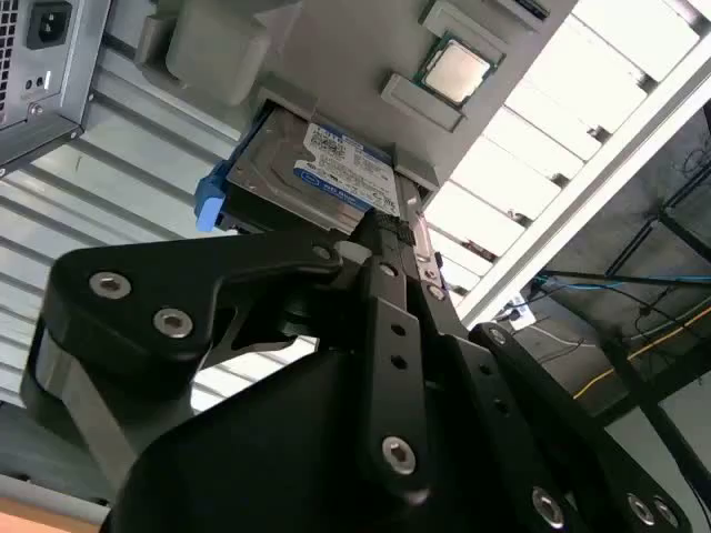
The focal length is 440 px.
> How much extra distance from the camera does the surface at (80, 202) have compared with the surface at (320, 453)? Tell me briefly.
Roughly 11.0 inches.
> Hey, which is nearer the camera, the surface at (182, 194) or the surface at (149, 268)? Tell me briefly.
The surface at (149, 268) is the nearer one.
> depth from camera for the surface at (293, 289)
Tell me briefly.
4.1 inches, roughly.
> Determine the additional camera distance of the surface at (92, 120) over the surface at (296, 376). Tell me briefly.
9.1 inches farther.
> How far would I have to move to get from the surface at (80, 202) to the surface at (149, 268) in a straight line? Tell me briefly.
I get 12.8 inches.
> For the log: distance between the surface at (92, 120) and the surface at (293, 289)? Tell me briefly.
Just about 11.4 inches.
> How much is the distance from the surface at (296, 376) to the surface at (182, 194)? Tell me briefly.
Best guess: 11.7 inches.
